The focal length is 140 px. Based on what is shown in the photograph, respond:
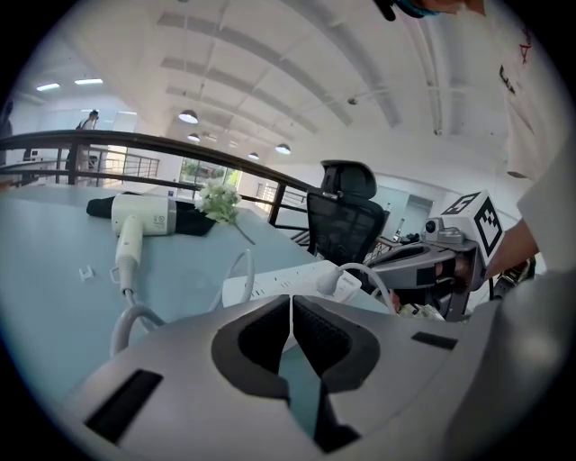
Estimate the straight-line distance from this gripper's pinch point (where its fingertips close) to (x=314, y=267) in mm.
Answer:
128

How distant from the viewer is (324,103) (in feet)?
9.541

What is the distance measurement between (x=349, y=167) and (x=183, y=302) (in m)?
0.692

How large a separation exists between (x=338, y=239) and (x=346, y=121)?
4526 millimetres

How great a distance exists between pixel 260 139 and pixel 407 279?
679.6 cm

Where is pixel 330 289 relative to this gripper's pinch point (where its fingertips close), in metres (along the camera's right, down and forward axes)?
(0.044, 0.026, 0.052)

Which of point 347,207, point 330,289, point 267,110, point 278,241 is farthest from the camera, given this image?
point 267,110

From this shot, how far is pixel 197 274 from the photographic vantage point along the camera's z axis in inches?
6.48

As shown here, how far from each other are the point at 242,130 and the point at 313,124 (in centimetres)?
306.6

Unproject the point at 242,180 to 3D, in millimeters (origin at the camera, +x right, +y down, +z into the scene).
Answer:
(-2308, -2311, 6211)

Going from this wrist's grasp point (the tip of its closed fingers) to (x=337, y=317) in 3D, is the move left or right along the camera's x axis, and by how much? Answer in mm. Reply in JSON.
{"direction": "right", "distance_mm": 19}

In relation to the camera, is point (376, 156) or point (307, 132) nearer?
point (376, 156)

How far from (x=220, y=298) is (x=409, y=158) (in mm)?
4214

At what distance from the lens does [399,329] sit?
0.148ft

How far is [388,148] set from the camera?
9.328 ft

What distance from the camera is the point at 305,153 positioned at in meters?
4.932

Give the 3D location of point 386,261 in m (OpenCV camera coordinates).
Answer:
(0.117, 0.041, 0.143)

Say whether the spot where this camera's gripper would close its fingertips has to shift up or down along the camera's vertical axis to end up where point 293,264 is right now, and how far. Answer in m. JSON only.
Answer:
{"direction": "down", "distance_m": 0.026}

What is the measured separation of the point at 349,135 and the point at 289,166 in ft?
8.996

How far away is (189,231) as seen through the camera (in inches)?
9.91

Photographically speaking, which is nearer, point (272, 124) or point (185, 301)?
point (185, 301)

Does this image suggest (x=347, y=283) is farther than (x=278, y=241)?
No

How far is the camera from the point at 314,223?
89.2cm

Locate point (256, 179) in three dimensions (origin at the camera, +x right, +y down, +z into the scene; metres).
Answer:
(-1.528, -2.237, 5.983)

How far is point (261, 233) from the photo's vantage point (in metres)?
0.413

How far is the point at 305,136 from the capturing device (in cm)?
494.2

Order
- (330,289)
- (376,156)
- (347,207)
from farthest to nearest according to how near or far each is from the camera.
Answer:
(376,156), (347,207), (330,289)
